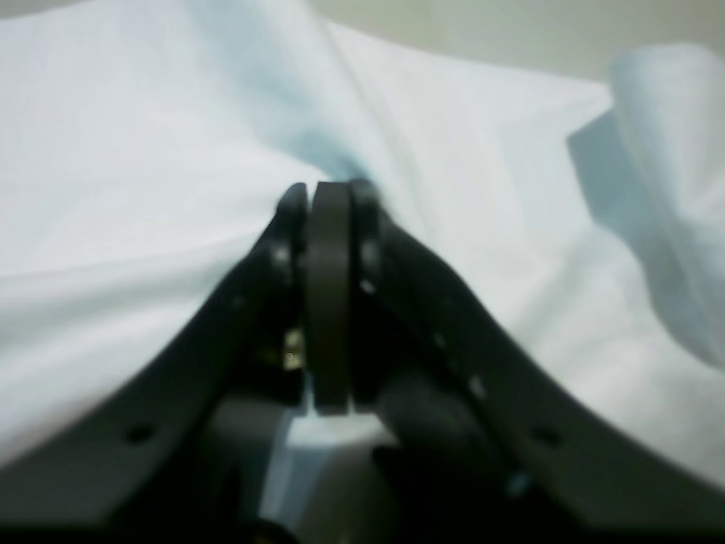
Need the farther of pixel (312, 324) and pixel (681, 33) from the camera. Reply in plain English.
Probably pixel (681, 33).
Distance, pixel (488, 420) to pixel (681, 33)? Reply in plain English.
Somewhere around 19.3 cm.
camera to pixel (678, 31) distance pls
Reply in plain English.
Around 18.7 cm.
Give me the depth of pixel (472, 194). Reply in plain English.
16.8 cm or so.
